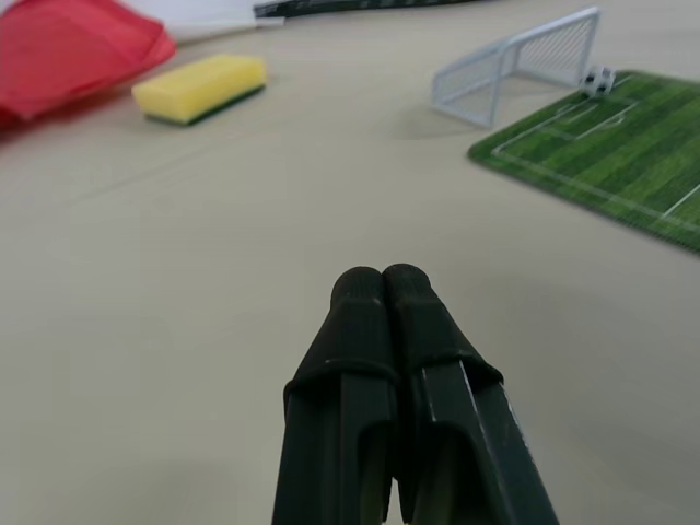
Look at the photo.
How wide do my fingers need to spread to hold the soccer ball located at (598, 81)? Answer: 2.2 centimetres
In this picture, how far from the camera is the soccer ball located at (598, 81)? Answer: 30.9 centimetres
